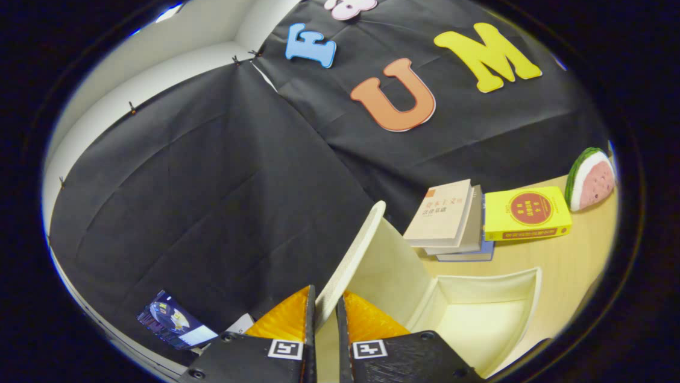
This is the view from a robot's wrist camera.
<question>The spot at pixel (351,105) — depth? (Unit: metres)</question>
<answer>0.875</answer>
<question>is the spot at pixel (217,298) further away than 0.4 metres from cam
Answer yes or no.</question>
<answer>yes</answer>
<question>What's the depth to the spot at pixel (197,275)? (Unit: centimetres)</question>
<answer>59.6</answer>
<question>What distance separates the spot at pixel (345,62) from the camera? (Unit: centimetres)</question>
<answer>73.7</answer>
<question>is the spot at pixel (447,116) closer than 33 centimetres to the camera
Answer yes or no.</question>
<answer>no</answer>
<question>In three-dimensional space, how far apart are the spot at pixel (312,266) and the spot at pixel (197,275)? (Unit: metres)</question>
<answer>0.562</answer>
